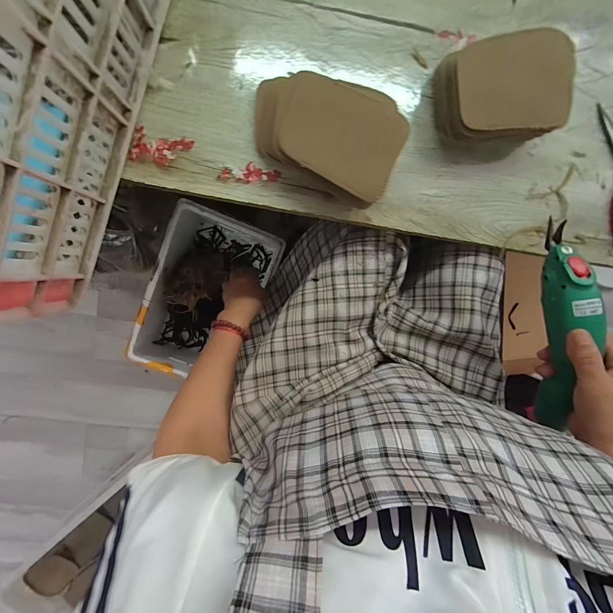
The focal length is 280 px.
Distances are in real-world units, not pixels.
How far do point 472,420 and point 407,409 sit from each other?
0.171 ft

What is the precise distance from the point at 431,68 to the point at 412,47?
1.21 inches

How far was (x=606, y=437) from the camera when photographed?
0.876ft

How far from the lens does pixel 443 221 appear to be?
34.1 cm

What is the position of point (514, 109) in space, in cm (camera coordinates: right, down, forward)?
(21.0, -19.9, 28.8)

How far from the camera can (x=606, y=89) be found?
0.343m

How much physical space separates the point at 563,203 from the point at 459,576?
0.412 m

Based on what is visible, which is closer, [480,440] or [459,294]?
[480,440]

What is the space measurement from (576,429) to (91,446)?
118.6cm

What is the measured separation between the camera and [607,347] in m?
0.287

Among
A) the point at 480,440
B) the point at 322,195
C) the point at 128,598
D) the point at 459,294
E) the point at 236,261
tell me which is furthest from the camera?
the point at 236,261

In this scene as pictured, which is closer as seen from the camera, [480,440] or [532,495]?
[532,495]

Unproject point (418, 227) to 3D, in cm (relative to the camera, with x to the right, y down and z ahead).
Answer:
(13.3, -9.4, 33.8)

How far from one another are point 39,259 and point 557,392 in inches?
20.89

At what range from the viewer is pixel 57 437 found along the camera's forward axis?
902 millimetres

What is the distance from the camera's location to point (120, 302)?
2.759ft

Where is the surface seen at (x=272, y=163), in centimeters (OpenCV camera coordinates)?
(-3.7, -15.7, 31.4)

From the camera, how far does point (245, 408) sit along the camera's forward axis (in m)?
0.336

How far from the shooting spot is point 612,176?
0.356 meters

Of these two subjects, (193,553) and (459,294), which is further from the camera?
(459,294)

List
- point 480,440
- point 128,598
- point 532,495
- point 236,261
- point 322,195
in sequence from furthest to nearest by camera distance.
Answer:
point 236,261, point 322,195, point 480,440, point 532,495, point 128,598

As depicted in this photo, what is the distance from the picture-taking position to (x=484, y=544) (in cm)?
16.1

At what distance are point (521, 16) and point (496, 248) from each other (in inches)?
10.32
